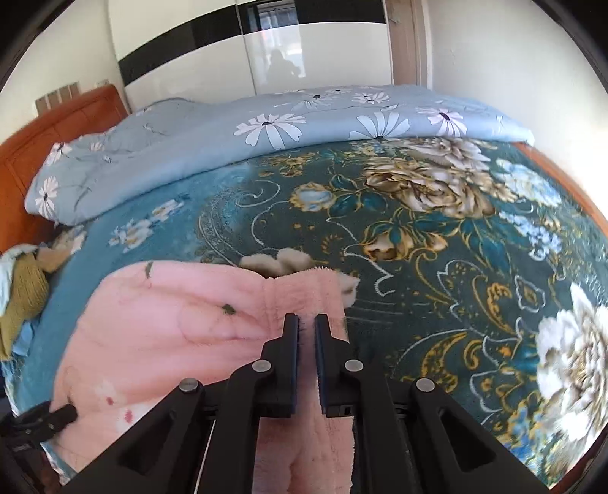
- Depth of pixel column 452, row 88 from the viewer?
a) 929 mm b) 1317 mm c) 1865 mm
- c) 1865 mm
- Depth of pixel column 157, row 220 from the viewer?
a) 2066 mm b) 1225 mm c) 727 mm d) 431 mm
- d) 431 mm
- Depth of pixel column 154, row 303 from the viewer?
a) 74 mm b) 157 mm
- b) 157 mm
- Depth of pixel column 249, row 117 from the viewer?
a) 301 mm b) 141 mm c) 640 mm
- c) 640 mm
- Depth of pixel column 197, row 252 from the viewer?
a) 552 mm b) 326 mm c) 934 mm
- b) 326 mm
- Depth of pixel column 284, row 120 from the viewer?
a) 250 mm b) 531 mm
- b) 531 mm
